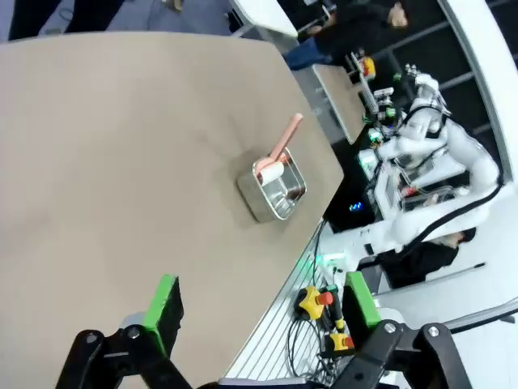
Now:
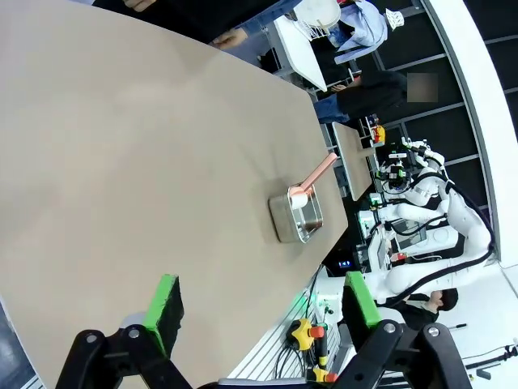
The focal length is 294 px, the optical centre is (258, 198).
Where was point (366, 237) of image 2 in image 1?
[370, 178]
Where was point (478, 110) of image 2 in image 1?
[464, 28]
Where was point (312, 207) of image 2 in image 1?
[292, 173]
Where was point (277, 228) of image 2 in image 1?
[251, 208]
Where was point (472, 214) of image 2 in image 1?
[474, 145]
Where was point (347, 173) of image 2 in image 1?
[339, 115]
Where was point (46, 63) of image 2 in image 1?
out of view
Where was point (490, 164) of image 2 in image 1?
[486, 81]
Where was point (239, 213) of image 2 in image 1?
[199, 208]
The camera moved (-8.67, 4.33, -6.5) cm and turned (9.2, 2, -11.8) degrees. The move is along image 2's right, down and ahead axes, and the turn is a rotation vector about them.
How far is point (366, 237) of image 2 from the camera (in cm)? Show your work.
In image 1: (370, 178)
Lens distortion: too large to triangulate
Depth ≈ 206.9 cm
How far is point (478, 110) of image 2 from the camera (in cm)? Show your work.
In image 1: (464, 28)
Lens distortion: too large to triangulate
Depth ≈ 332.0 cm
